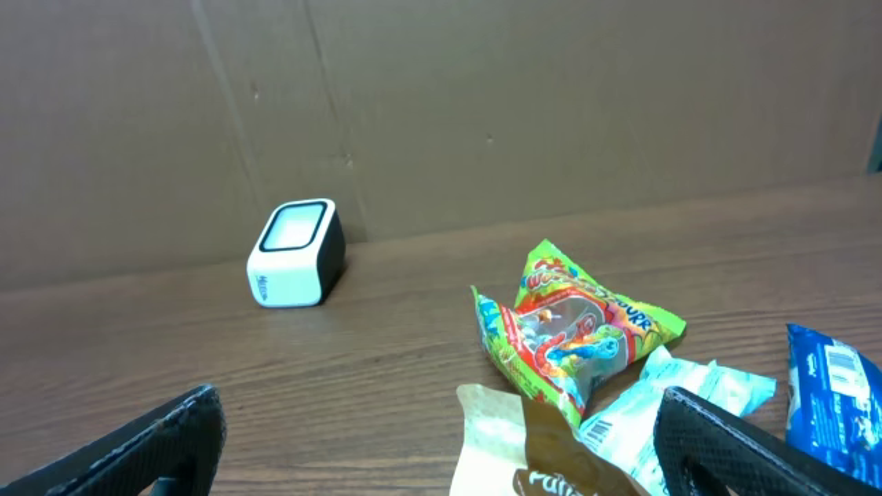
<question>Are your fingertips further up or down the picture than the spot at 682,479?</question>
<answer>up</answer>
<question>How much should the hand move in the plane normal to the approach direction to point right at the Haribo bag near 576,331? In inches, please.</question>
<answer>right: 3.9 inches, down: 4.6 inches</answer>
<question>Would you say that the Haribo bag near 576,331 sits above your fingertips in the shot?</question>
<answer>yes</answer>
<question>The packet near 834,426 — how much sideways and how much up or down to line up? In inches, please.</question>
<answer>right: 8.5 inches, down: 4.6 inches</answer>
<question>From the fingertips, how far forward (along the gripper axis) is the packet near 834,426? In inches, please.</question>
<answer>4.3 inches</answer>
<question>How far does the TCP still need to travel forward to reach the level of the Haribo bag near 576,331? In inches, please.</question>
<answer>7.7 inches</answer>
